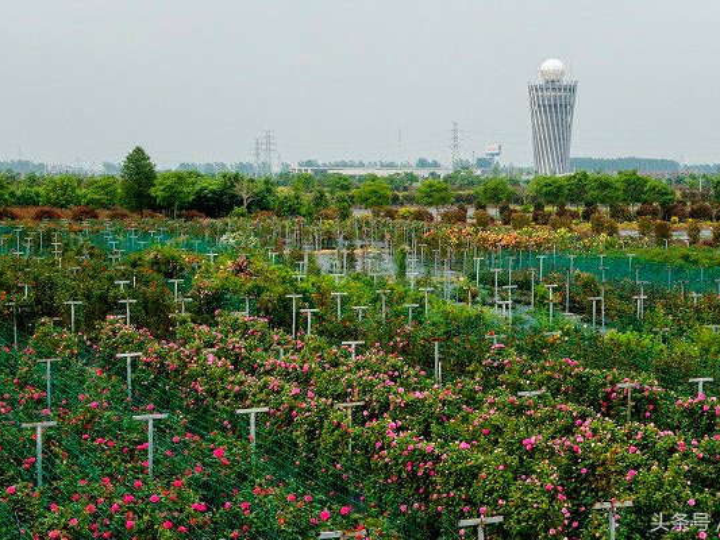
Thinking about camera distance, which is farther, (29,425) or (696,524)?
(29,425)

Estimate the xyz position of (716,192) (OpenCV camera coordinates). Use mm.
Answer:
(18999, -4138, 56954)

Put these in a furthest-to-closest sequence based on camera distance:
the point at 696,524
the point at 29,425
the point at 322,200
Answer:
1. the point at 322,200
2. the point at 29,425
3. the point at 696,524

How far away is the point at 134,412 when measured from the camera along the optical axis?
36.0 ft

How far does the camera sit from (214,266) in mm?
18759

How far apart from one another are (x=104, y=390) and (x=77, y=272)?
8362 mm

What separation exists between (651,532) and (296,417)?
3597mm

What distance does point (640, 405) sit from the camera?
35.3 ft

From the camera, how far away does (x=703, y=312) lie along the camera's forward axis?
16.8m

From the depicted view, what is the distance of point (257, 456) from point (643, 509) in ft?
10.9

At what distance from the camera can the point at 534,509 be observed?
7394 mm

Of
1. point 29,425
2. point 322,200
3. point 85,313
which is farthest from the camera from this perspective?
point 322,200

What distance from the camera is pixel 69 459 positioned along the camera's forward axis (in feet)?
29.6

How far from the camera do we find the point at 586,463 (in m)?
8.29

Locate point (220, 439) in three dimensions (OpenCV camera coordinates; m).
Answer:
(-1.23, 1.50, 9.47)

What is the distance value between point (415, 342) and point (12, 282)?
22.9ft

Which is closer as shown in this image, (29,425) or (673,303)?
(29,425)

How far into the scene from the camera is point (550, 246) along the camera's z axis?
2884 cm

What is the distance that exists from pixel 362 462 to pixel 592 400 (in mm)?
3228

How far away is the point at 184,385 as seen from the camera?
1189 cm

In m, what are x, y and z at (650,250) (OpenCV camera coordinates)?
(7.07, -0.48, 26.03)

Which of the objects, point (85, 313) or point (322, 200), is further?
point (322, 200)

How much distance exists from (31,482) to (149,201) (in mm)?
38751
